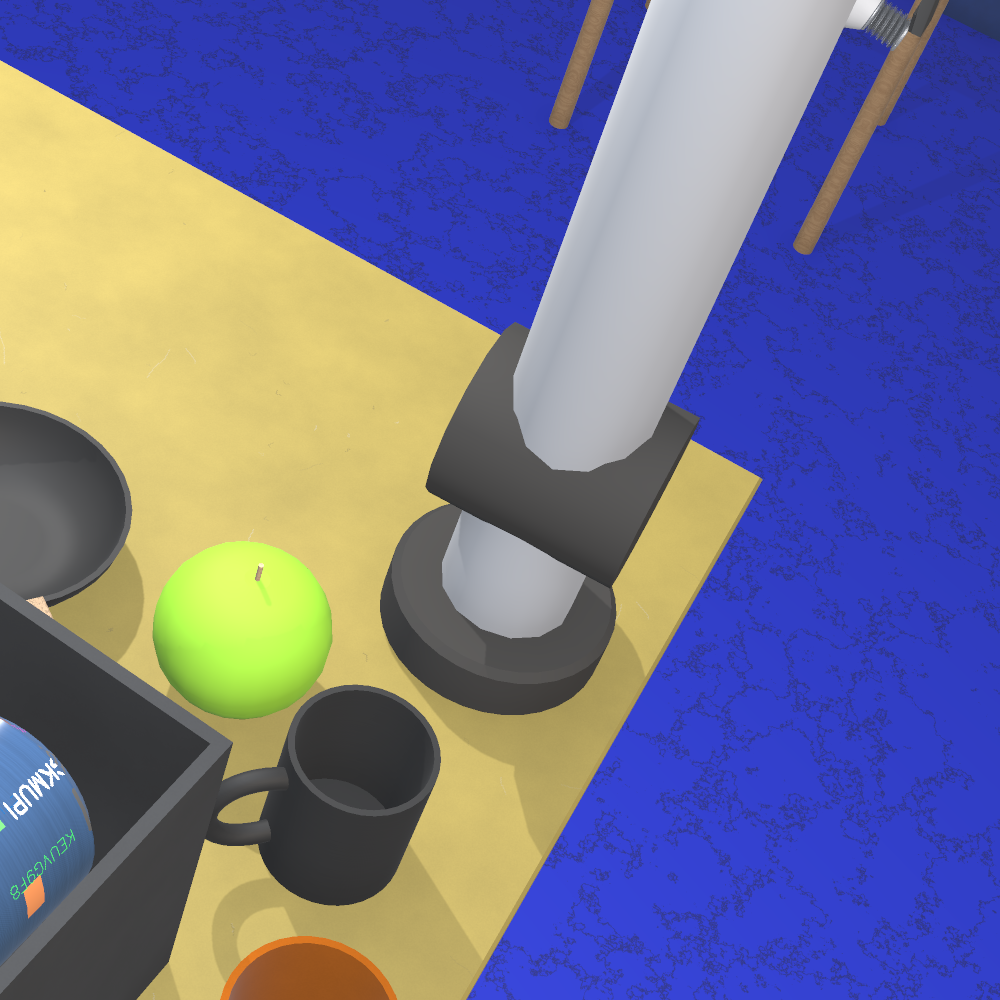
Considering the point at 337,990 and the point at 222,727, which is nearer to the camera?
the point at 337,990

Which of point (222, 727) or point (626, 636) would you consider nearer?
point (222, 727)

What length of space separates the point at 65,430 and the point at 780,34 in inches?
17.91

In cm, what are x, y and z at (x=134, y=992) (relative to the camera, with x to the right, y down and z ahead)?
(-15.2, 20.5, 79.6)

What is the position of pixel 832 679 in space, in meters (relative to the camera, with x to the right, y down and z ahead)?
(0.366, 0.198, 2.099)

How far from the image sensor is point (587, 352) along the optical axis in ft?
2.624

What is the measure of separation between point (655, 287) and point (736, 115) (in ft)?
0.302

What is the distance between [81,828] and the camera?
0.700 metres

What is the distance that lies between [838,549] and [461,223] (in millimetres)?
643

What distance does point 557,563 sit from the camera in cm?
90.7

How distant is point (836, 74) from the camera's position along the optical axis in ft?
9.599

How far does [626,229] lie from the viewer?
0.747 m

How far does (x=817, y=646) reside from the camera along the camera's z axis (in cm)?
212.5

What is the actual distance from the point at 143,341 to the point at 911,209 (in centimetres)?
188.3

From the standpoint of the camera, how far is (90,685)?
71.7cm

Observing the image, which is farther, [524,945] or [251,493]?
[524,945]

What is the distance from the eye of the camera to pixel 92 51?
8.122 feet
